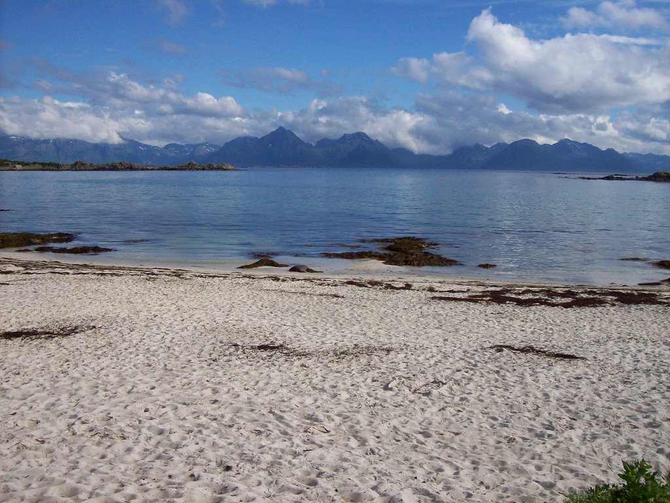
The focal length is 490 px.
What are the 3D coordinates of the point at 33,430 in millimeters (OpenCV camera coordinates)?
(-5031, 2987, 8112)

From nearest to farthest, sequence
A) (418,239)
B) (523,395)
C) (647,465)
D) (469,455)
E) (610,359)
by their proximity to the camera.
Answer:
(647,465)
(469,455)
(523,395)
(610,359)
(418,239)

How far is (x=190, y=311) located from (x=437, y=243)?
1036 inches

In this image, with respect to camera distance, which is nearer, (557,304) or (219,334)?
(219,334)

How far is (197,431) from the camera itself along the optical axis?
8.30m

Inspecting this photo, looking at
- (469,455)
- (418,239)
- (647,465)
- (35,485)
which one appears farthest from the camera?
(418,239)

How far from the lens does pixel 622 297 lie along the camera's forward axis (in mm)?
21164

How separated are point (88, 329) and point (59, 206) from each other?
198 feet

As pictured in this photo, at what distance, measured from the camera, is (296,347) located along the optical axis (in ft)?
43.8

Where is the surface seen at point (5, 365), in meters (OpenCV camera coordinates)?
(-7.65, 2.65, 11.29)

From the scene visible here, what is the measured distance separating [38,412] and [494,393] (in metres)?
8.89

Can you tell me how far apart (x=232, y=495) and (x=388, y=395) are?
454 cm

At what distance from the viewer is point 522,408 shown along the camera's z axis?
9599 mm

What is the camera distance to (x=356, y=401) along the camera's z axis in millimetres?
9765

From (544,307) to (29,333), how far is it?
17.8 metres

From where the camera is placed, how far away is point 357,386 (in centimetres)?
1055

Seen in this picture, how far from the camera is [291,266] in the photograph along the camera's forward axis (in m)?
29.8

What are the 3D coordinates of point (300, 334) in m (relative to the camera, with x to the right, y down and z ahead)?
(-1.03, 2.51, 14.63)

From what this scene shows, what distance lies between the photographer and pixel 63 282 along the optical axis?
21.6 m

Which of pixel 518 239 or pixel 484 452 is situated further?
pixel 518 239

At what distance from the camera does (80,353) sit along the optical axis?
487 inches

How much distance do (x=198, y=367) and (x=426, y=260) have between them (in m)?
22.5

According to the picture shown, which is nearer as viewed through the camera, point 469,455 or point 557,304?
point 469,455
